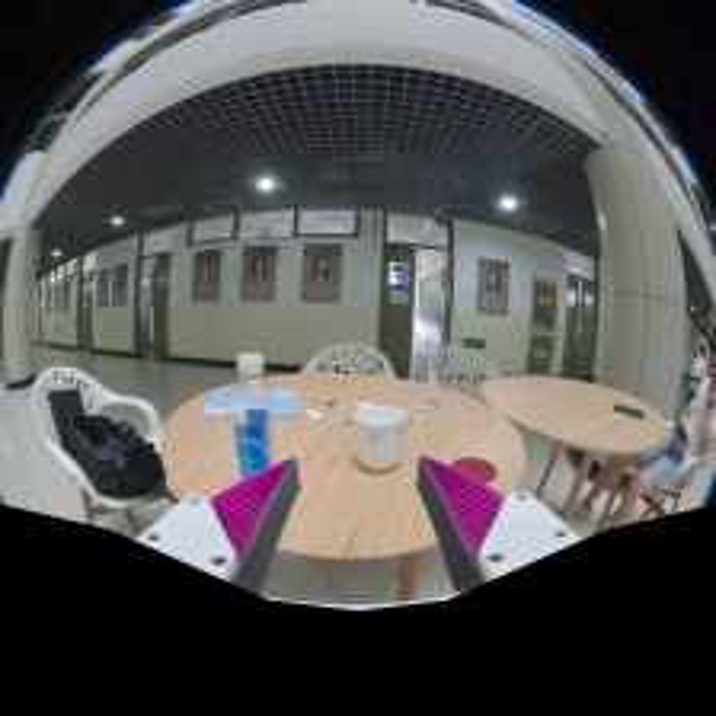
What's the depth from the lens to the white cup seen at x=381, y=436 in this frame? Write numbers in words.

forty-two centimetres

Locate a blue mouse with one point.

blue mouse not found

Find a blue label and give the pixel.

x=250, y=420

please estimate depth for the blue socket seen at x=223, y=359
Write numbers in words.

blue socket not found

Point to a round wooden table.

x=337, y=506

